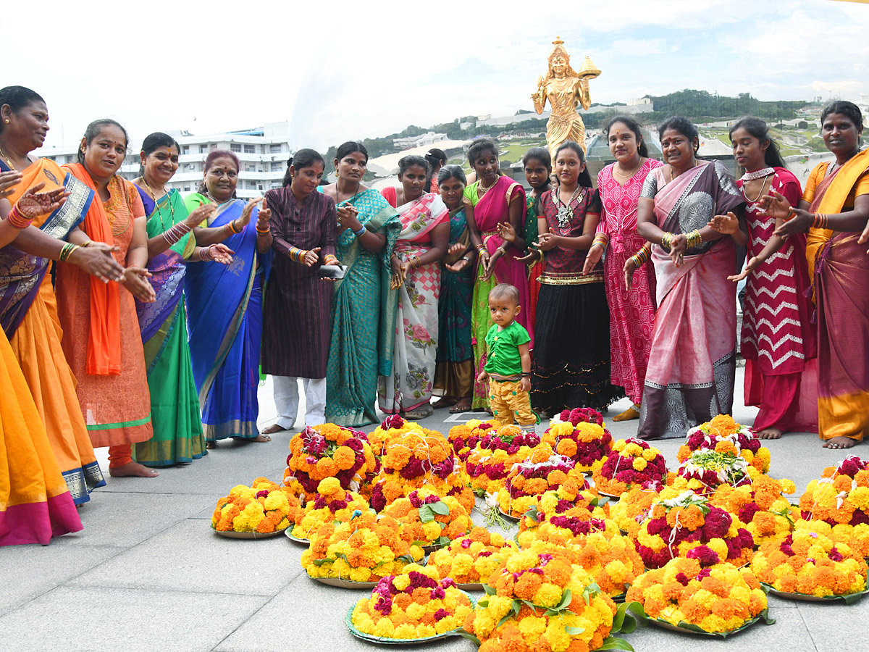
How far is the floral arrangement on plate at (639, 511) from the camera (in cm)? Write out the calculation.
Edge pixels: (670, 486), (624, 534)
Actual span ≈ 27.9 cm
Span in the image = √((670 - 624)² + (534 - 486)²) = 66 px
Focal length ≈ 770 px
Distance from the camera = focal length · actual span / span in the image = 770 · 27.9 / 66 = 325.5 cm
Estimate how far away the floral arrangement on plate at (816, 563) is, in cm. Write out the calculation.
Edge pixels: (753, 554), (866, 571)
Actual span ≈ 39.6 cm
Span in the image = √((866 - 753)² + (571 - 554)²) = 114 px
Distance from the camera = focal length · actual span / span in the image = 770 · 39.6 / 114 = 267.5 cm
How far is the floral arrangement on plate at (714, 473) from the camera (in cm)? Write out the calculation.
Edge pixels: (679, 475), (746, 461)
Actual span ≈ 31.6 cm
Span in the image = √((746 - 679)² + (475 - 461)²) = 68 px
Distance from the camera = focal length · actual span / span in the image = 770 · 31.6 / 68 = 357.8 cm
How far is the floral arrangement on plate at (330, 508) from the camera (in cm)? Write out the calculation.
Edge pixels: (291, 533), (363, 498)
Actual span ≈ 35.5 cm
Span in the image = √((363 - 291)² + (533 - 498)²) = 80 px
Distance from the camera = focal length · actual span / span in the image = 770 · 35.5 / 80 = 341.7 cm
